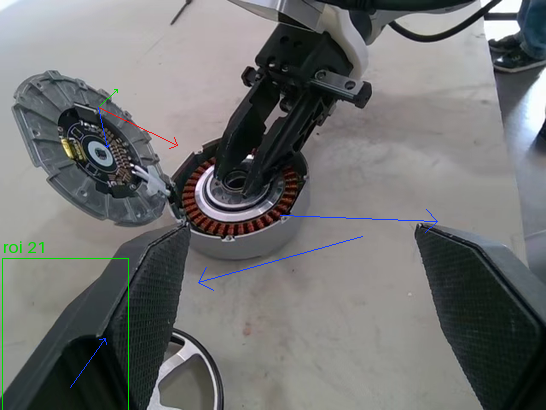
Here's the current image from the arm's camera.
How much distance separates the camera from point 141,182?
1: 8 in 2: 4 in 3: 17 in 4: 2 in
1
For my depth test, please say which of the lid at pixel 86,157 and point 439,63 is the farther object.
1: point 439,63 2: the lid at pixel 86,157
1
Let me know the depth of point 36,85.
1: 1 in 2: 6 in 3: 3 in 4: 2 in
2
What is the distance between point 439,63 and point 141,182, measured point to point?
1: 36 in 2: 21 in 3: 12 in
3
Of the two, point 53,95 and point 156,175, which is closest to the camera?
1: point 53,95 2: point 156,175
1
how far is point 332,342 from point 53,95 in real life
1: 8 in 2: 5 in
1
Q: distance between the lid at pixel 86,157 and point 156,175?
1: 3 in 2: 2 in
2
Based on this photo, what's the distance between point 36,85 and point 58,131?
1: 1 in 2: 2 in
1
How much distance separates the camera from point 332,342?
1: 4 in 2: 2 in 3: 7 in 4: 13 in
3
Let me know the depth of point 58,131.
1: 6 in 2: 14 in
1
